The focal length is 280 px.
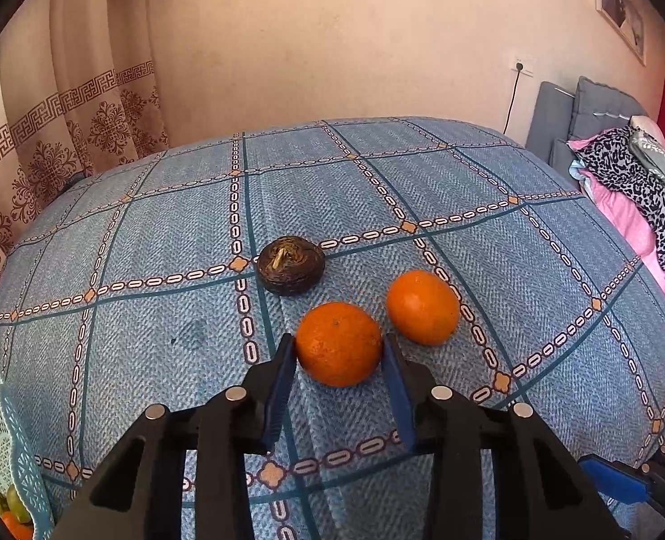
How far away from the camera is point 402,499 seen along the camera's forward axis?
0.09m

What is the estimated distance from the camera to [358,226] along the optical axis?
8.00 inches

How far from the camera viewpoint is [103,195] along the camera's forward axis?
0.806ft

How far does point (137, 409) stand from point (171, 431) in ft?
0.24

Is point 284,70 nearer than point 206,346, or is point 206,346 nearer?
point 206,346

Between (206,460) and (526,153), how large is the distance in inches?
19.18

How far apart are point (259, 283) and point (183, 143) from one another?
975mm

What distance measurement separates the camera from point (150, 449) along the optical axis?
0.162ft

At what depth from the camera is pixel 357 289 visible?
0.17m

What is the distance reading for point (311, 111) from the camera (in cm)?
88.8

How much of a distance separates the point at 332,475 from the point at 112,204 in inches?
12.63

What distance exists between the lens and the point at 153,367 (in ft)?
0.41

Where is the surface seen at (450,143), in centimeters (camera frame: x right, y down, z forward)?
(15.6, -16.9, 31.6)

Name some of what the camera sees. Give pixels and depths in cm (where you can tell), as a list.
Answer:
- pale mint lace basket [7, 428]
- dark brown shrivelled fruit [291, 266]: 15.2 cm
- blue patterned cloth [519, 257]: 18.0 cm

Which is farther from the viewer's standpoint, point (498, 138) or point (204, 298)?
point (498, 138)

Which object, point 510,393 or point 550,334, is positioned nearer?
point 510,393

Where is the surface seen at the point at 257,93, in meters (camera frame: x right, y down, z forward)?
(-0.260, -0.614, 0.794)

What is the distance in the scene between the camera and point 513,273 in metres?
0.17
